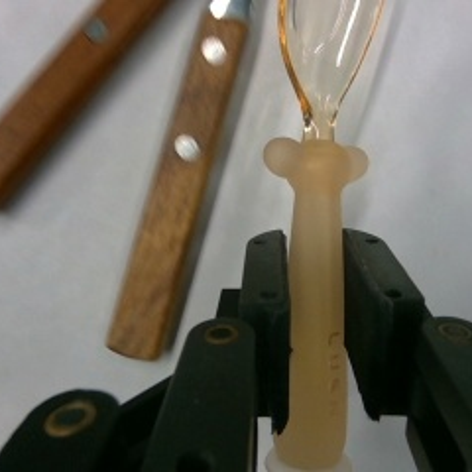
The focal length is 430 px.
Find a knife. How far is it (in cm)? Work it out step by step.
Location: (156, 276)
Edges: (157, 170), (206, 183)
Apparent size = √((206 − 157)² + (183 − 170)²) = 51 px
Actual size ≈ 1.4 cm
Depth = focal length × actual size ÷ apparent size = 430 × 1.4 ÷ 51 = 11.8 cm
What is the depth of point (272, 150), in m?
0.098
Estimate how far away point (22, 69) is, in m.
0.127
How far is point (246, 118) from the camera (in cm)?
12.7
